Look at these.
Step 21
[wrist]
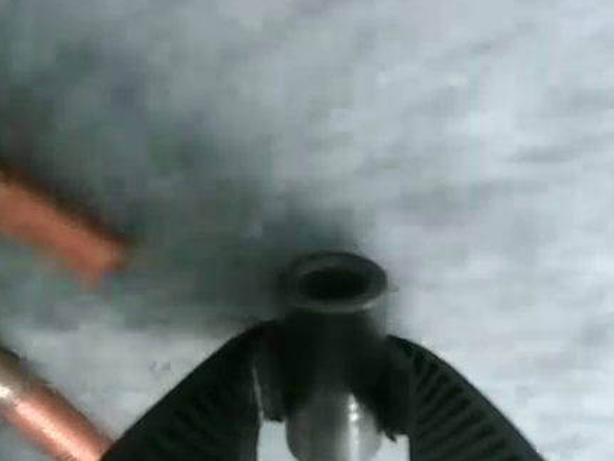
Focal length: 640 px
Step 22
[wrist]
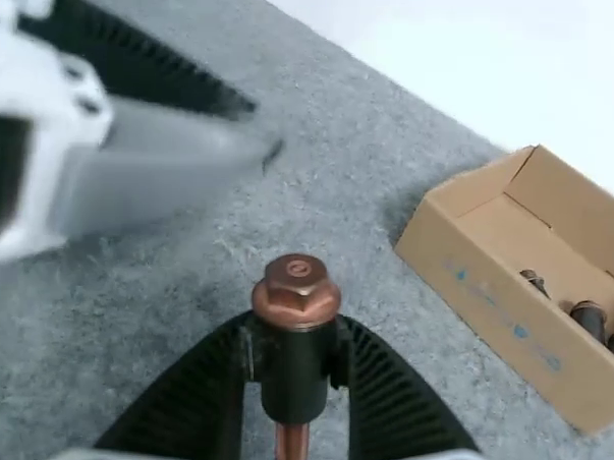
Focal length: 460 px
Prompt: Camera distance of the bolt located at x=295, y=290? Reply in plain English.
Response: Somewhere near 97 mm.

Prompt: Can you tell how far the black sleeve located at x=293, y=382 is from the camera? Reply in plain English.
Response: The camera is 113 mm from the black sleeve located at x=293, y=382.

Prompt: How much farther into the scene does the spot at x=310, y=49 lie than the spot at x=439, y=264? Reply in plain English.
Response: Just about 245 mm.

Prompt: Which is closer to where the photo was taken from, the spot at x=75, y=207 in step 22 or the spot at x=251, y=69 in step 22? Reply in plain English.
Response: The spot at x=75, y=207 in step 22.

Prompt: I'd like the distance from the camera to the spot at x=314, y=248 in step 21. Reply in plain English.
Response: About 115 mm.

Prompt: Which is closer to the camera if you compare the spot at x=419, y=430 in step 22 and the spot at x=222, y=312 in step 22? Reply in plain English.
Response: The spot at x=419, y=430 in step 22.

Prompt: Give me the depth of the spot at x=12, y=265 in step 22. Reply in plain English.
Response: About 231 mm.

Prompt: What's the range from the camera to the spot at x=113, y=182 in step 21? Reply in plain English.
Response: Maybe 110 mm.

